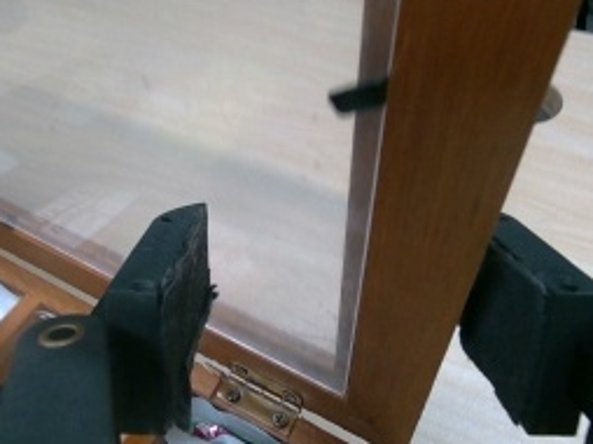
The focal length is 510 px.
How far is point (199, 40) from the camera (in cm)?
6.7
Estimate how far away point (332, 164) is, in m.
0.069
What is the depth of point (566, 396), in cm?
7.2
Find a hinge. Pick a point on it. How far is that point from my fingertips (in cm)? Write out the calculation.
Where the fingertips would meet: pixel (324, 237), depth: about 11.2 cm
Hinge: pixel (253, 396), depth: about 14.8 cm
Ahead = object depth - fingertip depth = 14.8 - 11.2 = 3.6 cm
Right of the fingertips: about -1.8 cm
Down from the fingertips: about 4.8 cm
Straight-line distance = sqrt(ahead^2 + right^2 + down^2) = sqrt(3.6^2 + (-1.8)^2 + 4.8^2) = 6.3 cm
